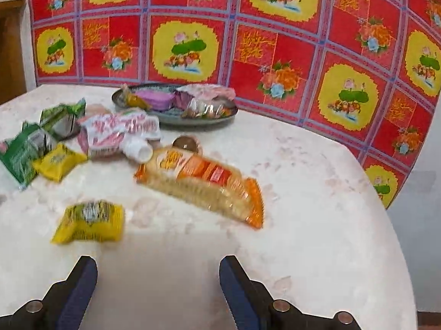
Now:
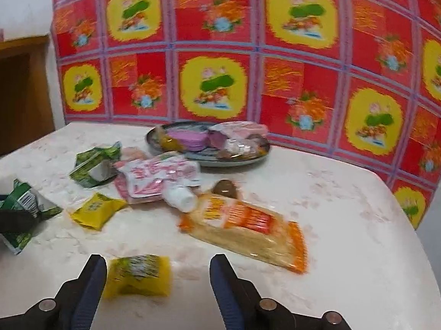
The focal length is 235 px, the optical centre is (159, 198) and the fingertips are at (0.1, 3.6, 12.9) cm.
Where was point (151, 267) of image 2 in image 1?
[103, 212]
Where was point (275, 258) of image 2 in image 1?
[230, 210]
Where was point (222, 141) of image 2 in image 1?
[187, 102]
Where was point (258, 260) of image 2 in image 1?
[213, 212]
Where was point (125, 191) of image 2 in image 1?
[86, 144]
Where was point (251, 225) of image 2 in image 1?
[206, 177]
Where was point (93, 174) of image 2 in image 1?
[57, 129]
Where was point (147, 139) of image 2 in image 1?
[114, 98]
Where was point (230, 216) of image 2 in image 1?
[185, 167]
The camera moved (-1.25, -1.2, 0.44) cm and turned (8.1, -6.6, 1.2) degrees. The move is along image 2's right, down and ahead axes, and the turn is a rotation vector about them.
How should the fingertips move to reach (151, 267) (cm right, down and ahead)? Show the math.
Match in image 1: (103, 212)
Lens distortion: small
With the camera's turn undone = (103, 212) rotated by (-8.1, 6.6, -1.2) degrees = (131, 246)
Shift in y = 246 − 267 = -21 px
Pixels from centre = 246 − 198 = 48 px
Depth = (focal length × move down − pixels from centre × move ahead) ÷ shift = (235 × (-1.2) − 48 × 0.44) ÷ (-21) = (-282 − 21.12) ÷ (-21) = -303.12 ÷ (-21) = 14.4 cm
Right of the camera = (x − centre x) × depth ÷ focal length = (151 − 159) × 14.4 ÷ 235 = -0.5 cm
Down from the camera = (y − centre y) × depth ÷ focal length = (267 − 198) × 14.4 ÷ 235 = 4.2 cm
Offset = (right, down, depth) − fingertips = (-0.5, 4.2, 14.4) − (0.1, 3.6, 12.9) = (-0.6, 0.6, 1.5) cm
Between the fingers? maybe
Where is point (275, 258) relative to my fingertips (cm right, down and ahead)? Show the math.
Match in image 1: (230, 210)
Lens distortion: too large to triangulate
Depth ≈ 14.3 cm
Right of the camera ≈ 8.0 cm
Down from the camera ≈ 4.1 cm
Offset = (right, down, depth) − fingertips = (8.0, 4.1, 14.3) − (0.1, 3.6, 12.9) = (7.9, 0.5, 1.4) cm
Between the fingers? no
